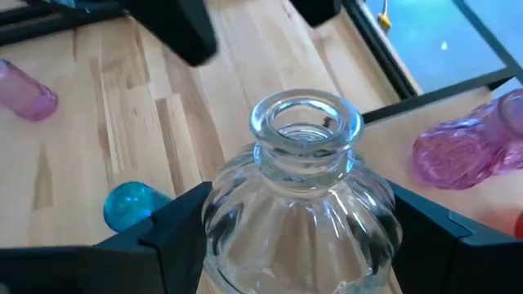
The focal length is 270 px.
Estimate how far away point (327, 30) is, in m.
0.52
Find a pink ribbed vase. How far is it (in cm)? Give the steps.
Pixel: (469, 149)
Edges: (463, 117), (485, 178)
Size in pixels = √((485 − 463)² + (178 − 117)²) = 65 px
Physical size ≈ 5.3 cm
Distance from the camera = focal length × physical size / size in pixels = 270 × 5.3 / 65 = 22.0 cm
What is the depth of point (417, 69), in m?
1.51
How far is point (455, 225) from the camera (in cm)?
6.7
